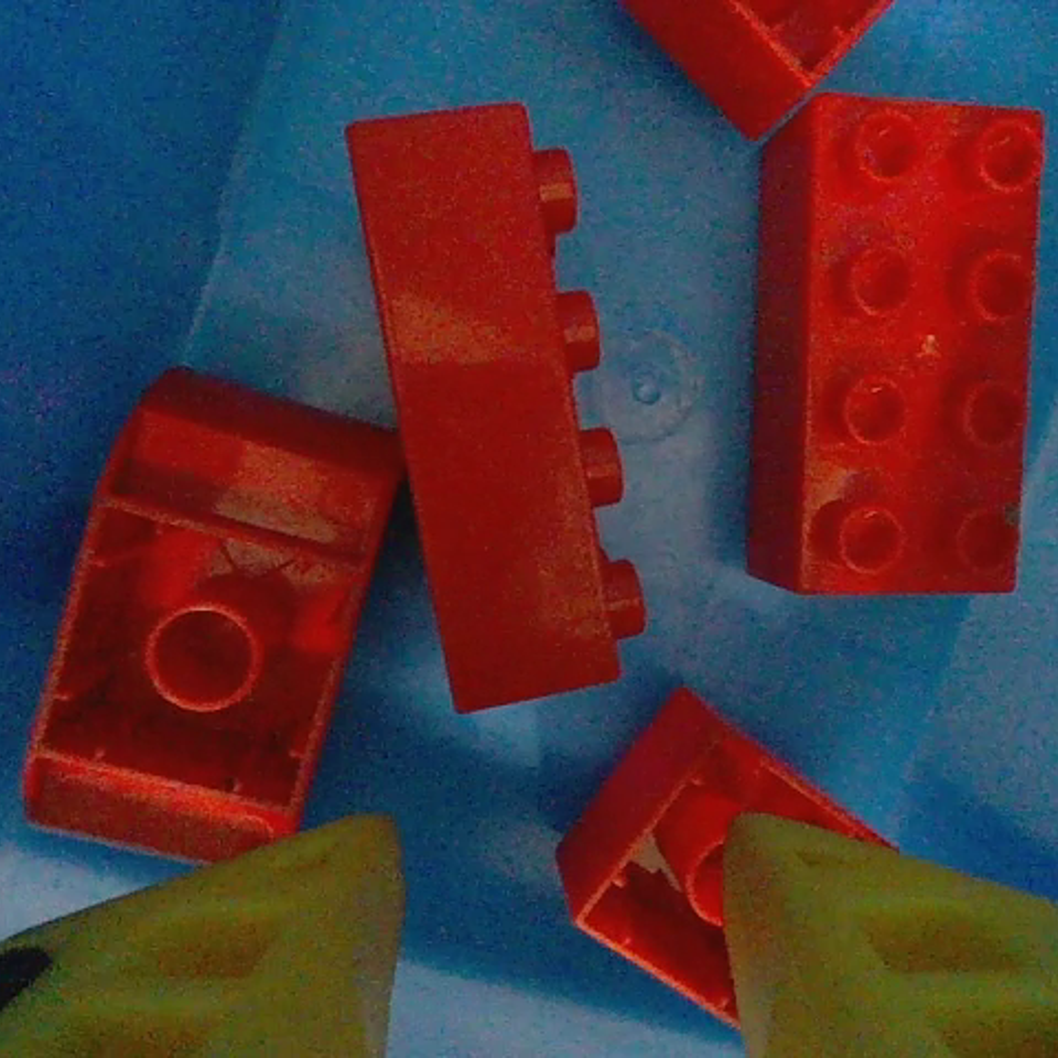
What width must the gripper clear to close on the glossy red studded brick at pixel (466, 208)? about 1.9 cm
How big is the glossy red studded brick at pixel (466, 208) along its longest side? about 6.4 cm
